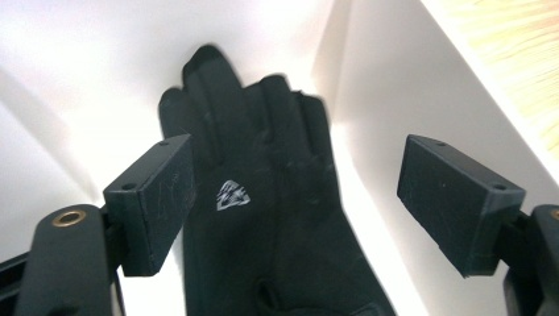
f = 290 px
The spot at pixel x=509, y=225 appears at a camera distance of sixty-nine millimetres.
The spot at pixel x=352, y=202 sits two hundred forty-nine millimetres from the camera.
The spot at pixel x=111, y=108 is at a depth of two hundred forty-one millimetres.
Comparing the spot at pixel x=541, y=13 and the spot at pixel x=69, y=186, the more distant object is the spot at pixel x=541, y=13.
